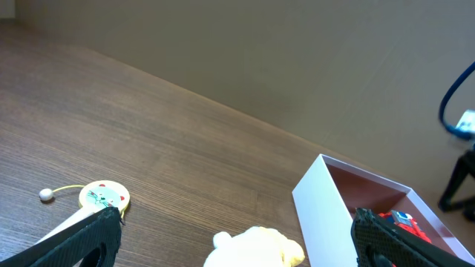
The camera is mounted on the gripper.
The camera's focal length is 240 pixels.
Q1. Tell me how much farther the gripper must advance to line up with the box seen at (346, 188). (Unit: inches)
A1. 10.2

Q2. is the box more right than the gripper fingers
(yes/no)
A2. Yes.

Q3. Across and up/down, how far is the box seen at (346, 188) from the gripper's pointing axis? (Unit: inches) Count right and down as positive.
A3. (7.3, 7.6)

